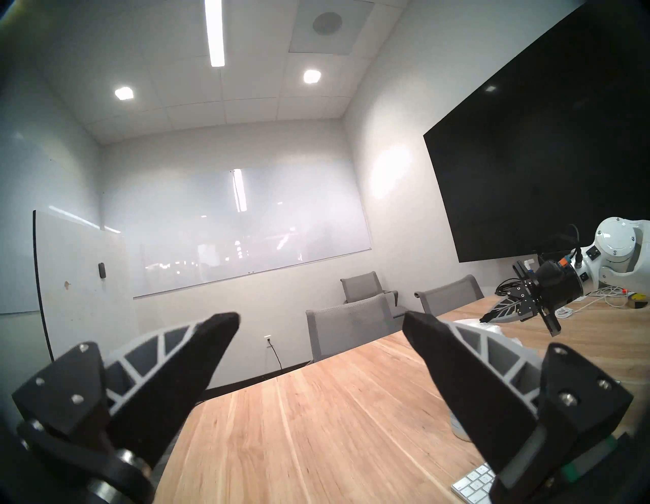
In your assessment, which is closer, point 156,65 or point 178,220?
point 156,65

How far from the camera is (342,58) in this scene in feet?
7.229

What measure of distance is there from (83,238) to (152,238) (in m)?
0.933

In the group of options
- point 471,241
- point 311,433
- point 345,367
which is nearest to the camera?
point 311,433

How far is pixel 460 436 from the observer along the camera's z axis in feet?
1.318

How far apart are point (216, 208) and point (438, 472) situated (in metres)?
2.895

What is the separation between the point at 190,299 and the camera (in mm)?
2542

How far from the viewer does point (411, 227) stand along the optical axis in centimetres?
233.1

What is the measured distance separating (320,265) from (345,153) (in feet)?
5.042

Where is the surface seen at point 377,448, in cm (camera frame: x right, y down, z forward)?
(11.1, 40.0, 44.8)

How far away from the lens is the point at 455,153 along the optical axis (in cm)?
149.2

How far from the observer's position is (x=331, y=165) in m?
3.161

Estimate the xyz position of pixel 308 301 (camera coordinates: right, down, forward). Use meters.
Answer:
(-0.173, 0.595, 2.865)

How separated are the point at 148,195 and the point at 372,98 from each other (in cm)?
265.9

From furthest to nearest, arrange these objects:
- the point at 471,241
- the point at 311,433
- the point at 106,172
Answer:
1. the point at 106,172
2. the point at 471,241
3. the point at 311,433

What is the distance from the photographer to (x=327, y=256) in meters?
2.991

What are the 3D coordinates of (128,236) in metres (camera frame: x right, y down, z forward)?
(-2.114, -0.143, 2.443)

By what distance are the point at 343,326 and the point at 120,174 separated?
2987 millimetres

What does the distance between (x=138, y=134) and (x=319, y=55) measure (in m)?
2.212

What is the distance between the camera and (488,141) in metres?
1.246

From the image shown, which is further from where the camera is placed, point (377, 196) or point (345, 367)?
point (377, 196)

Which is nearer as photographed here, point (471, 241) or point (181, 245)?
point (471, 241)

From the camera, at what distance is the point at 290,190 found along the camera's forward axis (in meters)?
2.981
